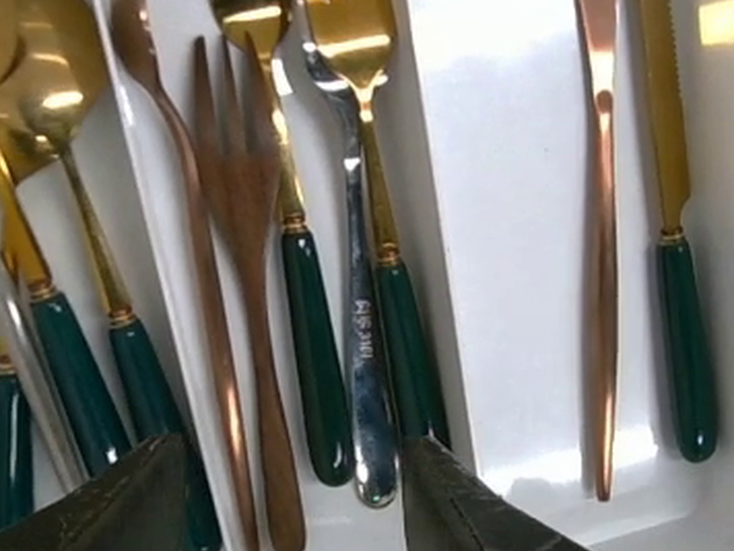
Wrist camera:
Prompt: Would a line sliding down from the top of the photo reach the green-handled knife seen at 691,372 before the copper fork seen at 238,155?
Response: no

Prompt: After rotating the image 180 degrees, is the copper fork seen at 238,155 on the right or left of the green-handled knife seen at 691,372?
Response: right

Prompt: If you cut out the green-handled knife seen at 691,372 and the gold fork seen at 347,11 and pasted them in a row keeping their left-to-right order, which would be leftmost, the green-handled knife seen at 691,372 or the gold fork seen at 347,11?
Response: the gold fork

Prompt: If the tray seen at 485,120 had to be moved to sit on the centre marker, should it go left or right?
Response: left

